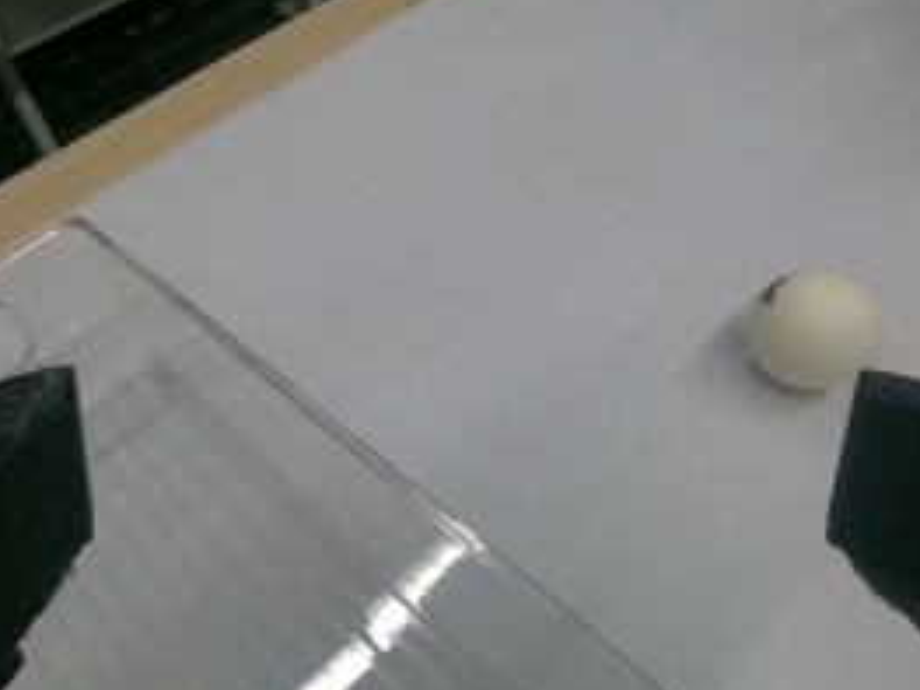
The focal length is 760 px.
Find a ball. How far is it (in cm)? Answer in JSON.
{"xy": [813, 330], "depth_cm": 23.5}
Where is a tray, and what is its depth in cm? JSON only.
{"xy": [229, 502], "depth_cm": 26.3}
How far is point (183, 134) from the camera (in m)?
0.470
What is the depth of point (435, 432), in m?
0.272
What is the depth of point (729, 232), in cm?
31.6
